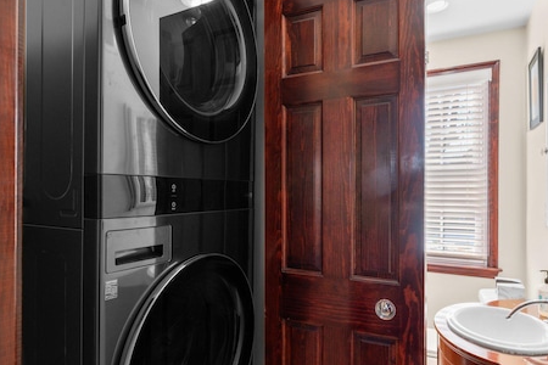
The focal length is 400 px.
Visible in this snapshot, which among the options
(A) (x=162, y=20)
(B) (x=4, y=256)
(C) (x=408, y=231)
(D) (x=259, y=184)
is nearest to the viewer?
(B) (x=4, y=256)

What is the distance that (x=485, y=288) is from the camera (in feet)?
10.1

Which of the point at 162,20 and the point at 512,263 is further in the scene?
the point at 512,263

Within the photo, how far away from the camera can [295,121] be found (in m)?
1.50

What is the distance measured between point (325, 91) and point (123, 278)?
92 cm

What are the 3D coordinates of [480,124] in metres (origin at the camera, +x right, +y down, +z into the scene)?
(1.60, -0.45, 3.15)

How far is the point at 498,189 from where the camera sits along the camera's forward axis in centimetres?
307

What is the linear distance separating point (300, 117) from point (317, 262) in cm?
54

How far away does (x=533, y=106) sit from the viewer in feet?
8.52

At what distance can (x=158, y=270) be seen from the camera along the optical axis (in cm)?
105

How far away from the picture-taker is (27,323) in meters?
0.93

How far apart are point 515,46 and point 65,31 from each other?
125 inches

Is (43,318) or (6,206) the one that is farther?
(43,318)

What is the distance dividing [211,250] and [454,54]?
9.30 ft

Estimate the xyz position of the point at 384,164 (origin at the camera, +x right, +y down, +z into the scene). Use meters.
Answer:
(0.37, -0.06, 1.35)

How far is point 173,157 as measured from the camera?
1.10 meters

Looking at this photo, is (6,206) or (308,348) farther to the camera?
(308,348)

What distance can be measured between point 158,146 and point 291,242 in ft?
2.18

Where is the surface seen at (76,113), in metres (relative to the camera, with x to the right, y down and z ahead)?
(-0.46, -0.16, 0.91)

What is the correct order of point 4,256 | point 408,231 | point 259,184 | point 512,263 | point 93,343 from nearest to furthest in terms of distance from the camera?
point 4,256 → point 93,343 → point 408,231 → point 259,184 → point 512,263

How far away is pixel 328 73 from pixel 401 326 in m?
0.90

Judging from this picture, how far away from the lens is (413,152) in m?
1.30

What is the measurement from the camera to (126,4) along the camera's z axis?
3.02 feet
